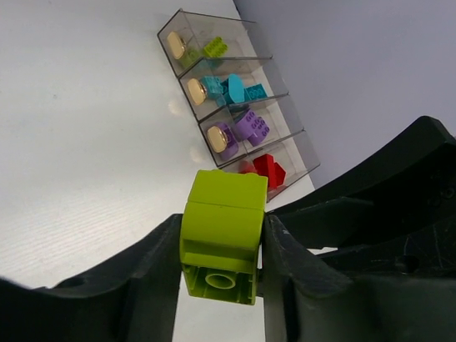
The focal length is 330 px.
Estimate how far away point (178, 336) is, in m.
0.387
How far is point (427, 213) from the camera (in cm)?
16.3
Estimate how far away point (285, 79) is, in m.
0.764
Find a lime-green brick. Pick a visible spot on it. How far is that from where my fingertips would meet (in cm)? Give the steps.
Where the fingertips would meet: at (219, 222), depth ≈ 14.9 cm
Lime-green brick: at (224, 208), depth ≈ 13.6 cm
Forward = object depth - fingertip depth = 13.6 - 14.9 = -1.3 cm
Right of the fingertips ≈ 0.3 cm
Down from the fingertips ≈ -0.7 cm
Distance = √(forward² + right² + down²) = √((-1.3)² + 0.3² + (-0.7)²) = 1.5 cm
